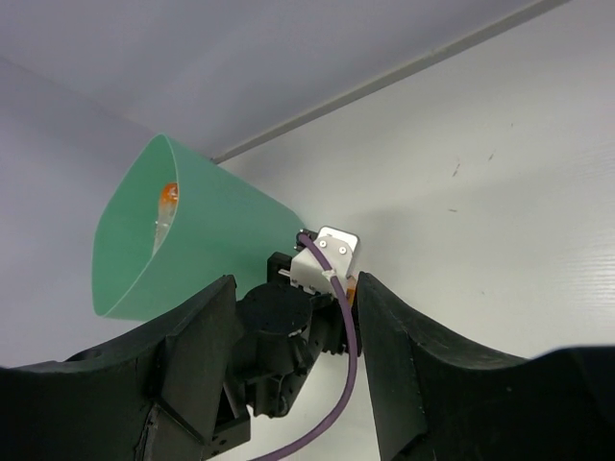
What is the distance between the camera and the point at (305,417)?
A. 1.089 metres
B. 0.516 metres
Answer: B. 0.516 metres
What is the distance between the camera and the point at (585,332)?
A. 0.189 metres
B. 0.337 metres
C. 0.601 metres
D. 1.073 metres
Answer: B. 0.337 metres
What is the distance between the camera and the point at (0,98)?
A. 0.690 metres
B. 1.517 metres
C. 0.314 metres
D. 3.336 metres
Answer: A. 0.690 metres
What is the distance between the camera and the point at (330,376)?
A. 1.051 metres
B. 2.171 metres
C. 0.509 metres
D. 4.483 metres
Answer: C. 0.509 metres
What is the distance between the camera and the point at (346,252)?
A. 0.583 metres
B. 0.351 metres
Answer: B. 0.351 metres
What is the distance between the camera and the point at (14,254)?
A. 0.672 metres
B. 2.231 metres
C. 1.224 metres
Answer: A. 0.672 metres
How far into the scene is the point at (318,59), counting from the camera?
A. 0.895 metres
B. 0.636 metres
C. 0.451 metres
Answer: B. 0.636 metres
